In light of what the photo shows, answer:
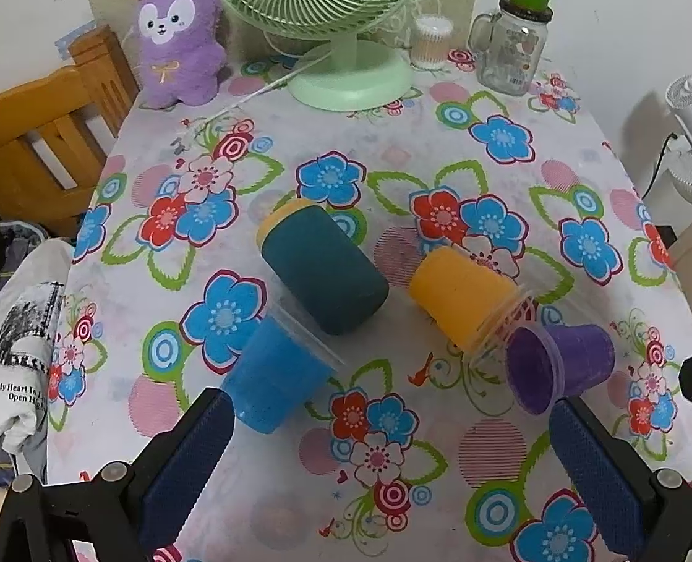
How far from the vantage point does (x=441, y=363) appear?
30.4cm

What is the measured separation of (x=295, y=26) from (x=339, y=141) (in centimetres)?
14.8

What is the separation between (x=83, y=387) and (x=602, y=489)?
1.347 ft

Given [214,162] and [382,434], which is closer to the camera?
[382,434]

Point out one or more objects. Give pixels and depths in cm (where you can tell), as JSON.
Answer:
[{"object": "purple cup", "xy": [562, 365], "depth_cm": 22.4}, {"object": "orange cup", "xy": [462, 297], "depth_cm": 26.5}, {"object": "blue cup", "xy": [278, 376], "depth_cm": 24.8}, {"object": "flowered tablecloth", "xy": [510, 135], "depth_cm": 42.5}, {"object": "wooden chair", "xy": [21, 148]}, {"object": "dark teal cup", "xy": [323, 278], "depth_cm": 29.0}]

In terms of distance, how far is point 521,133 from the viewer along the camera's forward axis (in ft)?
1.400

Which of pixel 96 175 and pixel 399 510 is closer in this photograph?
pixel 399 510

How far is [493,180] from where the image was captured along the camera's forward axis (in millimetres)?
389

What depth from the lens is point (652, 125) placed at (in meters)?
0.650

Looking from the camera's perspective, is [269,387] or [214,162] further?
[214,162]

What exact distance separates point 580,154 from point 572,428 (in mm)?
456

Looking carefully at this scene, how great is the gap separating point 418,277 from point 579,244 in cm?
19.9

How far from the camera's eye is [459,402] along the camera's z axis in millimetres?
287

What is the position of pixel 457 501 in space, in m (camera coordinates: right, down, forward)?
(0.082, 0.172, 0.250)

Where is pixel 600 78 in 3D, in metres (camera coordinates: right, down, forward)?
(0.500, -0.416, 0.557)

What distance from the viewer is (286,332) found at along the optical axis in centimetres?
24.9

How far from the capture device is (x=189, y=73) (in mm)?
435

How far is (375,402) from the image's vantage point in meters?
0.293
